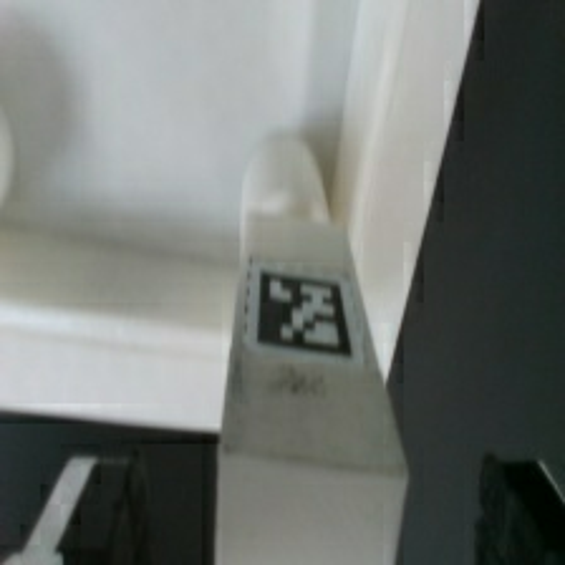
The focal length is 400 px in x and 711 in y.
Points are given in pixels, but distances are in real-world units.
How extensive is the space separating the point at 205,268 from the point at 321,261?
0.238ft

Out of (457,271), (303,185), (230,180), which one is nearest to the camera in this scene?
(303,185)

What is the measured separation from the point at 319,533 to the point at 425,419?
0.547 feet

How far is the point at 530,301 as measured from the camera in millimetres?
194

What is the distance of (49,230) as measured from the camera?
0.153m

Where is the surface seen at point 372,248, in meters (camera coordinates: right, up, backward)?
(0.030, 0.006, -0.141)

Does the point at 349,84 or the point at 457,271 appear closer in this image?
the point at 349,84

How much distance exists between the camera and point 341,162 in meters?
0.148

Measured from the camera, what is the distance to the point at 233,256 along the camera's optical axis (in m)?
0.165

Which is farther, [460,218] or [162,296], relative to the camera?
[460,218]

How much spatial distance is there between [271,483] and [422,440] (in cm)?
18.0

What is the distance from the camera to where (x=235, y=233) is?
16.3 centimetres

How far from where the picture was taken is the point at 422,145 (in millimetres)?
128

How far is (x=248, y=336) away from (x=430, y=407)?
163 mm

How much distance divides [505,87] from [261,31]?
3.75 inches

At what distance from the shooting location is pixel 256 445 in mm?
64

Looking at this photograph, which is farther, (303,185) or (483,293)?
(483,293)

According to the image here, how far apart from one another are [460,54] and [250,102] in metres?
0.070

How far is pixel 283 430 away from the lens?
0.218 ft

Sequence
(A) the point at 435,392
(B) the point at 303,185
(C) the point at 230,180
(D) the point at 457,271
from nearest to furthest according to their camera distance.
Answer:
(B) the point at 303,185 → (C) the point at 230,180 → (D) the point at 457,271 → (A) the point at 435,392

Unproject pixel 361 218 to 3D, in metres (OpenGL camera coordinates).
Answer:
(0.026, 0.012, -0.136)

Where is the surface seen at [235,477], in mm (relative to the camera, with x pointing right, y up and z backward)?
(-8, -18, -63)

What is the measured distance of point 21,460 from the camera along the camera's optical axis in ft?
0.663
